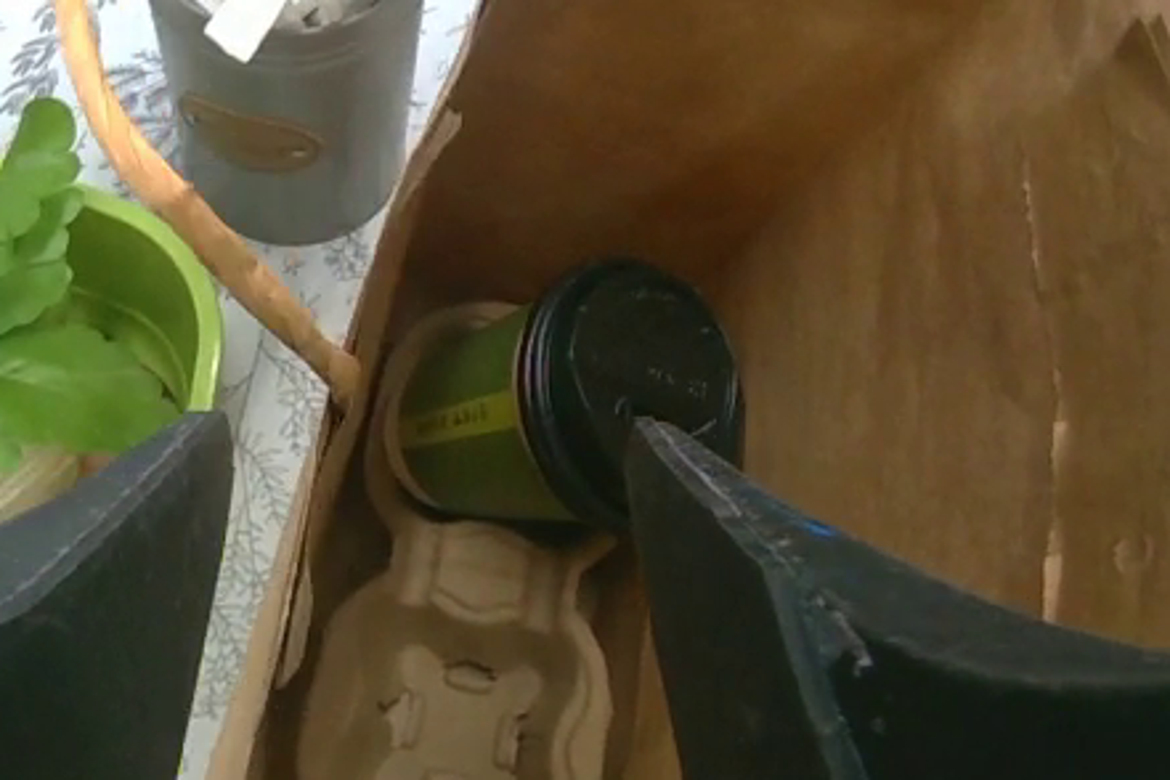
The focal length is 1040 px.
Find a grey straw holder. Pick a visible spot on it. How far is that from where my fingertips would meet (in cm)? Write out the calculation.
Where the fingertips would meet: at (428, 443), depth ≈ 14.9 cm
Grey straw holder: at (290, 136), depth ≈ 39.2 cm
Ahead = object depth - fingertip depth = 39.2 - 14.9 = 24.3 cm
Right of the fingertips ≈ -5.4 cm
Down from the fingertips ≈ -8.6 cm
Distance = sqrt(ahead^2 + right^2 + down^2) = sqrt(24.3^2 + (-5.4)^2 + (-8.6)^2) = 26.3 cm
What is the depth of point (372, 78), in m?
0.384
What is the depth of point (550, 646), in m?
0.390
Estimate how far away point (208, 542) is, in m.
0.141
